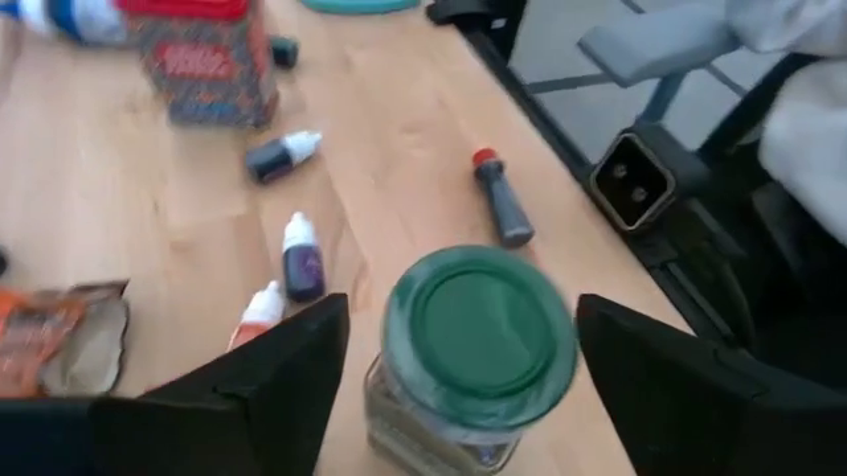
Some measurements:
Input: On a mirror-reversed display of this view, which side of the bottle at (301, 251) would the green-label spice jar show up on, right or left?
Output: left
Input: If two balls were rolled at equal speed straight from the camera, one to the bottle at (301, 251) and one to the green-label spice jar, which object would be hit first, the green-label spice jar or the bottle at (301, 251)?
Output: the green-label spice jar
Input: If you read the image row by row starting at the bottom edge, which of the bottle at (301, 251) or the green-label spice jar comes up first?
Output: the green-label spice jar
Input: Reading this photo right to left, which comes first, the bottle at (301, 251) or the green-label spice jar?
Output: the green-label spice jar
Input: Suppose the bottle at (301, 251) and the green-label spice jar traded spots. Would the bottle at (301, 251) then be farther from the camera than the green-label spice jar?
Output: no
